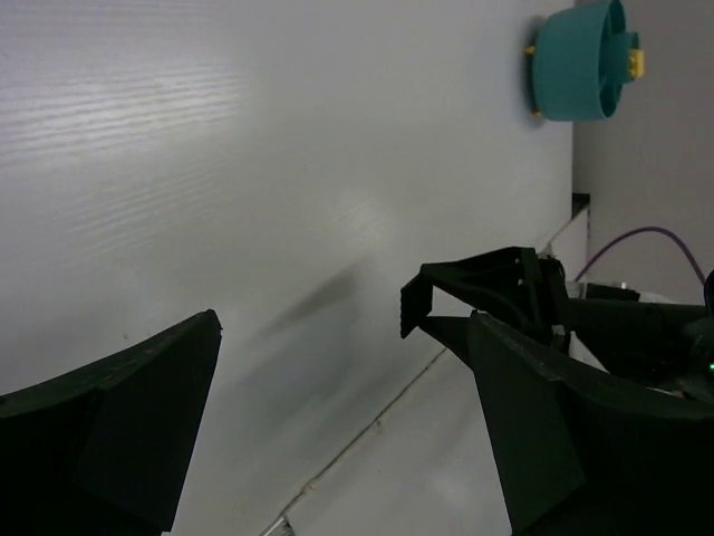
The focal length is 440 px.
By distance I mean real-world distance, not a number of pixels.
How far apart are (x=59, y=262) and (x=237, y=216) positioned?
0.106 metres

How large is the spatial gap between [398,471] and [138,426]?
44.4cm

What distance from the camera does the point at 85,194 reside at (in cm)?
22.5

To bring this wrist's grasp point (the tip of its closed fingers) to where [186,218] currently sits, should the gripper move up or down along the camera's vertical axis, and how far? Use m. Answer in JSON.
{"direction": "up", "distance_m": 0.049}

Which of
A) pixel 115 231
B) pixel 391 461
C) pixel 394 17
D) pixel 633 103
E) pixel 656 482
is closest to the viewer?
pixel 656 482

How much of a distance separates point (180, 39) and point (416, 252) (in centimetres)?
29.0

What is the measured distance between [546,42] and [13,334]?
631mm

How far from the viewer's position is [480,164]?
53.6 cm

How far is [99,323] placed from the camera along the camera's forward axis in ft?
0.782

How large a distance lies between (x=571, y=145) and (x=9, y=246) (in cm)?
81.9

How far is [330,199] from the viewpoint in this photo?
356mm

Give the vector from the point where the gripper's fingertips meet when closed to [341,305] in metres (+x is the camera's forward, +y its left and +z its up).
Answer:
(0.235, 0.010, -0.014)

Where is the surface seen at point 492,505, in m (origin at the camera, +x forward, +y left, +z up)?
(0.725, -0.220, -0.395)

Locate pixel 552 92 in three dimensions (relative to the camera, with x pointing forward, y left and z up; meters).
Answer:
(0.577, -0.255, 0.234)

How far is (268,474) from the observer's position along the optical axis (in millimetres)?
347

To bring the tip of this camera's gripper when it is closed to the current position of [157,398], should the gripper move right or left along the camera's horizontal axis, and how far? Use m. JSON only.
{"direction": "left", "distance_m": 0.042}

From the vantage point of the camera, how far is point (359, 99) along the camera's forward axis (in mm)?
364

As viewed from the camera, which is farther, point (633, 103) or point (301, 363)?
point (633, 103)

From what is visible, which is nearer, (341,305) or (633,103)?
(341,305)

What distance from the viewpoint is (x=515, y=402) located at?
0.105 meters

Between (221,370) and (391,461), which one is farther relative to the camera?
(391,461)

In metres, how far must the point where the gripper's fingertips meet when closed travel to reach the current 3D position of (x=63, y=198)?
0.167

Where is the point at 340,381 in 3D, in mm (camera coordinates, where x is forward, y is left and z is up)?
(397, 19, -103)

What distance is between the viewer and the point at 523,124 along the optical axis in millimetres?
615

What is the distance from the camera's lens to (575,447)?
77 millimetres

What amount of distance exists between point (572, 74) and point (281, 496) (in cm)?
57.9

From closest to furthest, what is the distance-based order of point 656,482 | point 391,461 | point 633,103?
point 656,482 < point 391,461 < point 633,103
